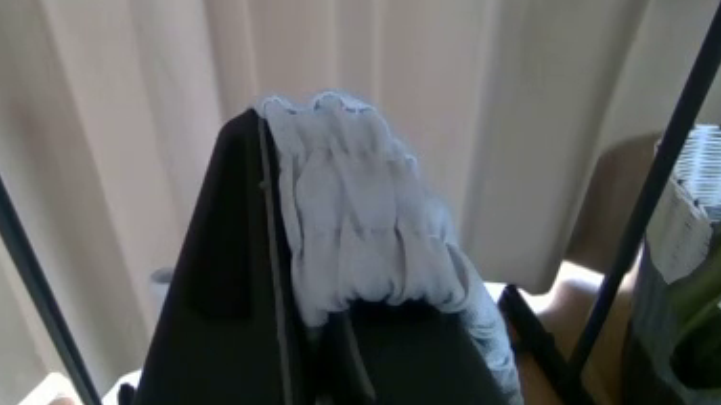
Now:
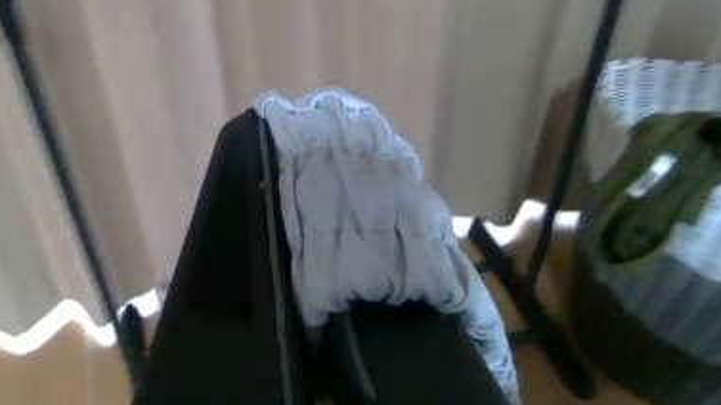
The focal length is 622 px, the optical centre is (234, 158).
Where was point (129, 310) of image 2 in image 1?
[122, 389]
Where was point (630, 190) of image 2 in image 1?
[720, 304]
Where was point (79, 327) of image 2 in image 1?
[68, 403]
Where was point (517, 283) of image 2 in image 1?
[559, 369]
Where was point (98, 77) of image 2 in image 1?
[78, 162]
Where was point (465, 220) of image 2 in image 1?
[497, 287]
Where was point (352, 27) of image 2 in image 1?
[379, 99]
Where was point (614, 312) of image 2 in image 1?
out of view
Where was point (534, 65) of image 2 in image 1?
[588, 132]
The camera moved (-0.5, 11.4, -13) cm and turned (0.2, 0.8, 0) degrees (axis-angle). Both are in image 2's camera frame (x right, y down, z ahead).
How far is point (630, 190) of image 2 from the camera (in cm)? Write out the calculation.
Same point in image 1: (720, 304)
Lens distortion: too large to triangulate
Depth by eye ≈ 77.5 cm
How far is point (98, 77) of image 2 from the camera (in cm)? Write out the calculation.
Same point in image 1: (78, 162)
Lens distortion: small
With the camera's turn undone = (78, 162) rotated by (-0.2, -0.8, 0) degrees = (69, 164)
Parallax in y = 164 - 77 = 87 px
Pixels from centre = 164 - 158 = 6 px
Depth = (focal length · move down - pixels from centre · move ahead) / parallax = (622 · 11.4 - 6 · (-13)) / 87 = (7090.8 - (-78)) / 87 = 7168.8 / 87 = 82.4 cm
